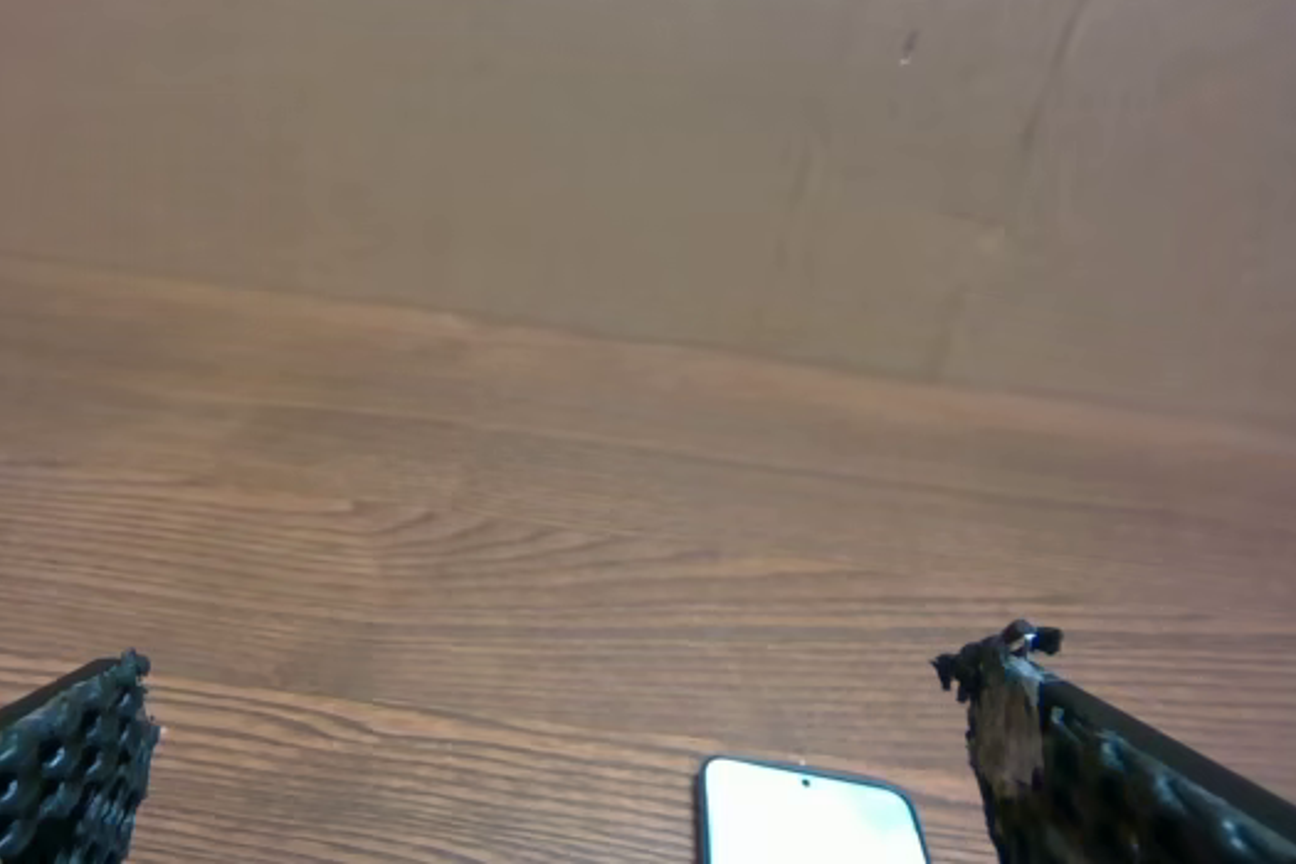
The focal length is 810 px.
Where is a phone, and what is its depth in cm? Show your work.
Position in the image: (786, 813)
Endpoints: (699, 810), (914, 810)
Size in pixels = 914 - 699 = 215 px
Real size ≈ 7.8 cm
Depth = focal length · real size / size in pixels = 810 · 7.8 / 215 = 29.4 cm
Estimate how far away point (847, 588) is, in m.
0.391
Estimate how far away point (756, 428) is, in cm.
52.0
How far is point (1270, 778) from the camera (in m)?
0.320
